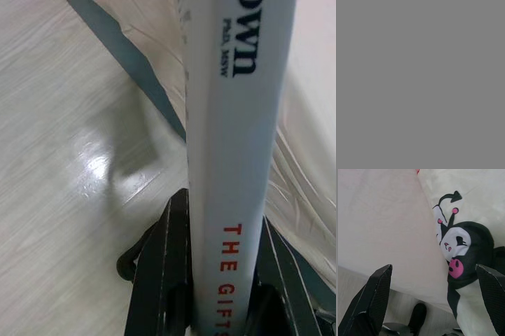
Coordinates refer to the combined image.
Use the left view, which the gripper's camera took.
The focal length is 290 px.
deeper of the surface at (300, 207) and the paperback book @ (234, 140):
The surface at (300, 207).
the surface at (68, 98) distance from viewpoint:
63.0 centimeters.
dist the paperback book @ (234, 140) to the surface at (127, 10):
43.9 centimeters.
depth of the surface at (127, 10):
42.1 centimeters.
closest to lens, the surface at (283, 270) or the surface at (92, 86):
The surface at (283, 270).
